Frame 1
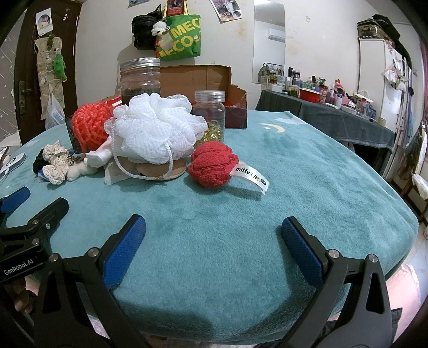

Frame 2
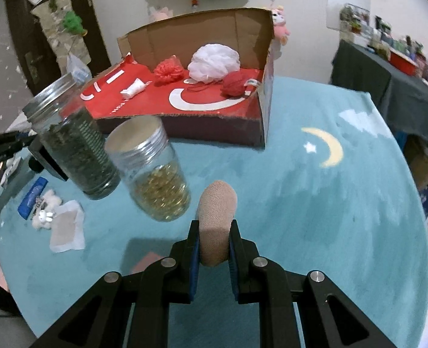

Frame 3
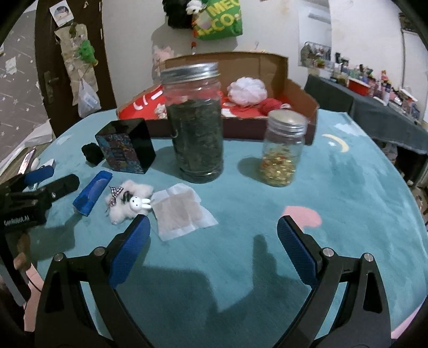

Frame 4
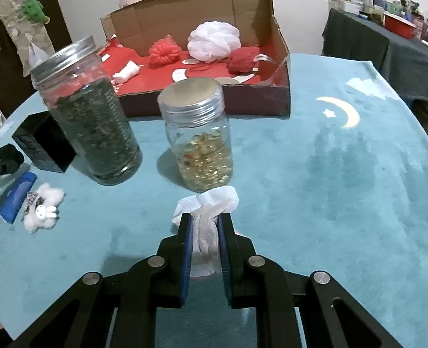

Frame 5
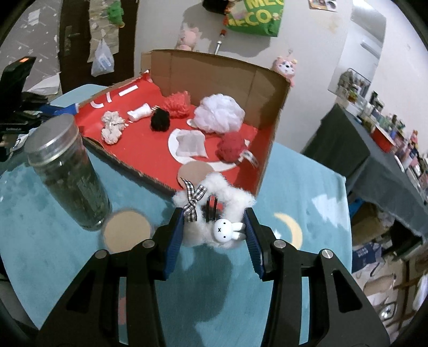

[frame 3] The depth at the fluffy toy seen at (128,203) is 15.0 centimeters.
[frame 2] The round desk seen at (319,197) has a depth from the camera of 14.2 centimeters.
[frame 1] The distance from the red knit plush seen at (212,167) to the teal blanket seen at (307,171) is 12.2 centimeters.
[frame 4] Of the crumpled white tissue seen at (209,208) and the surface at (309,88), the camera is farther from the surface at (309,88).
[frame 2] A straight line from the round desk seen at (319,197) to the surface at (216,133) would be 11.6 centimeters long.
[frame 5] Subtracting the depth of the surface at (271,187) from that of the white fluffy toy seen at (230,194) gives -13.0 centimeters.
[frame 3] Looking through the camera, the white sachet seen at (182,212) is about 14.8 centimeters away.
